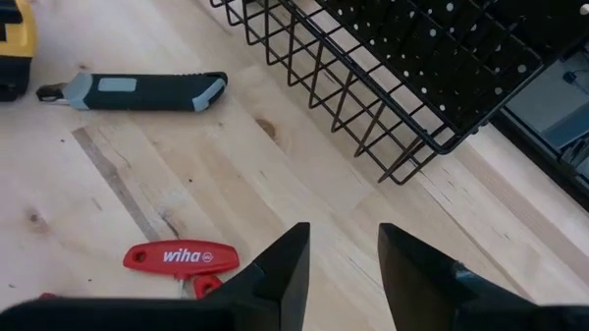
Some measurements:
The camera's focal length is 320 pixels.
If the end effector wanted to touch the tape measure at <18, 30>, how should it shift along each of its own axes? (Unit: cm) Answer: left 22.8, then up 7.6, then forward 15.7
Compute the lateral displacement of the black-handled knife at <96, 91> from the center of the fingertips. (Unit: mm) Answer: left 191
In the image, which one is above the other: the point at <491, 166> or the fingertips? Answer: the point at <491, 166>
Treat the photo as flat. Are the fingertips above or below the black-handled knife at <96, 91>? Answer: below
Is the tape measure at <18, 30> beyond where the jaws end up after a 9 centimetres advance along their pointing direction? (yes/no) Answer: yes
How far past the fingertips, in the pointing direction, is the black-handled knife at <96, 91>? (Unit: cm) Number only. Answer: 17.1
